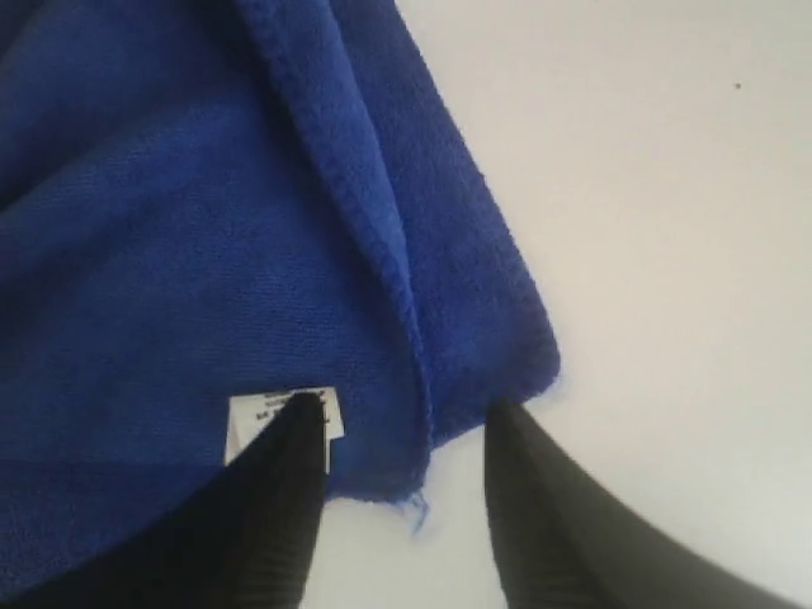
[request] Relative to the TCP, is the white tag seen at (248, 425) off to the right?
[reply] No.
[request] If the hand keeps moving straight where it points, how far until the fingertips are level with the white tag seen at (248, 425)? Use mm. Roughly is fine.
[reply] 31
